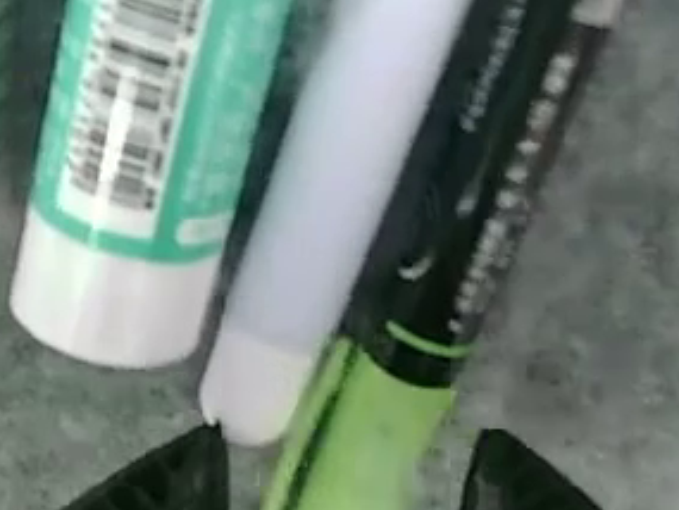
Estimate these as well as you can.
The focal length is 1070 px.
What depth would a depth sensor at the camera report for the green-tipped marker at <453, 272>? 0.118m.
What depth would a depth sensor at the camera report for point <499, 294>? 0.126m.
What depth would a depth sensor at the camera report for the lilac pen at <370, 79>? 0.107m.
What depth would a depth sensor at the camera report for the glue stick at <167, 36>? 0.099m.
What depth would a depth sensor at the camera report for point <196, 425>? 0.134m.
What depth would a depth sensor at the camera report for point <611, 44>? 0.113m.
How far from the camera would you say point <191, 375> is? The camera is 0.132m from point <191, 375>.
